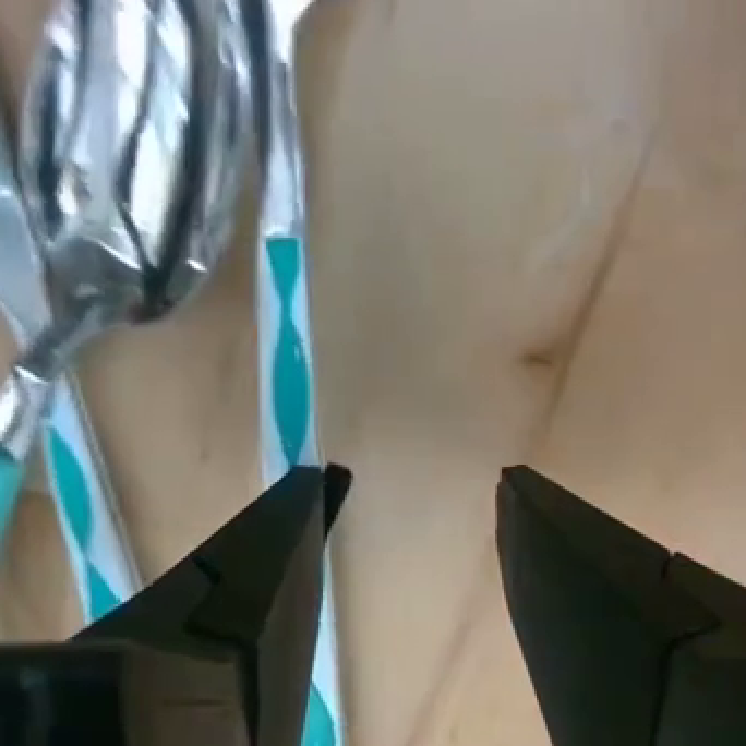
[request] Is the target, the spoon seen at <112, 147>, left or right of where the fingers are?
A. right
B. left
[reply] B. left
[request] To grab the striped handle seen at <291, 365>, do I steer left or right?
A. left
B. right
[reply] A. left
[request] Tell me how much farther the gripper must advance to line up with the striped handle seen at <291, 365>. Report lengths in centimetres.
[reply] 1.4 cm
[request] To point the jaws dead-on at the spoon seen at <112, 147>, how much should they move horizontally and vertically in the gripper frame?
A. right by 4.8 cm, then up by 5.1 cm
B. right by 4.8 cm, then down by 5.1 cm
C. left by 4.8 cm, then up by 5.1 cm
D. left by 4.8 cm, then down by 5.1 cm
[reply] C. left by 4.8 cm, then up by 5.1 cm
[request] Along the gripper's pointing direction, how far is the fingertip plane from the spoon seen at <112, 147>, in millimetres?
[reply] 15 mm
